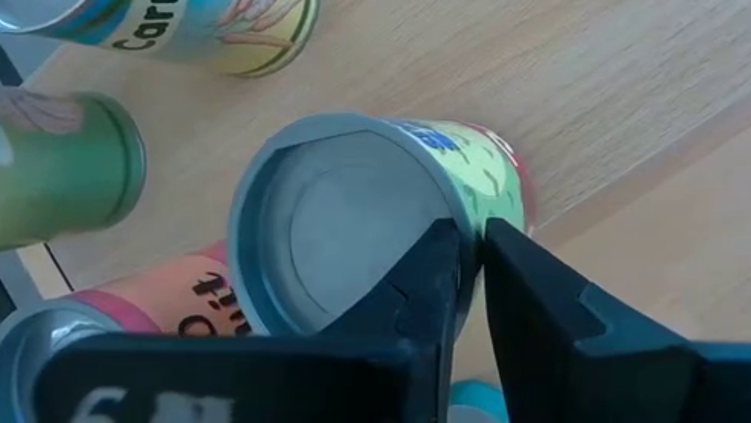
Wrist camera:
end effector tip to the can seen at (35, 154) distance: 174 millimetres
